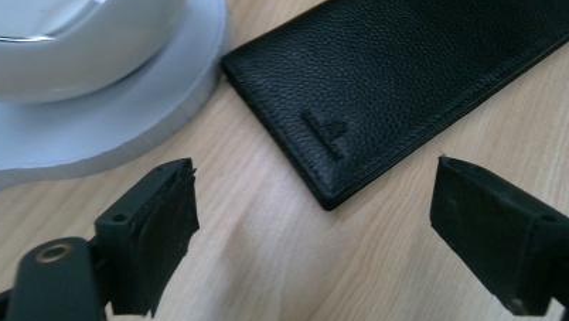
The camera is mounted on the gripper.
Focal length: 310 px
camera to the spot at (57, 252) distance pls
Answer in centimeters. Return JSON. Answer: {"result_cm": 6.2}
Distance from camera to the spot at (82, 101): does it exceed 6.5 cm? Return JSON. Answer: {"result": true}
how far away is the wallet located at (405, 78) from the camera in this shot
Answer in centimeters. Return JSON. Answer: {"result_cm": 14.6}
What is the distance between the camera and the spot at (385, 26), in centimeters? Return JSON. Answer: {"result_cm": 15.6}
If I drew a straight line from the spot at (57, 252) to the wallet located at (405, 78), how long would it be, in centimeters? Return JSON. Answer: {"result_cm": 14.5}
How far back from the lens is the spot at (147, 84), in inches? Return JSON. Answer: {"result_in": 6.1}
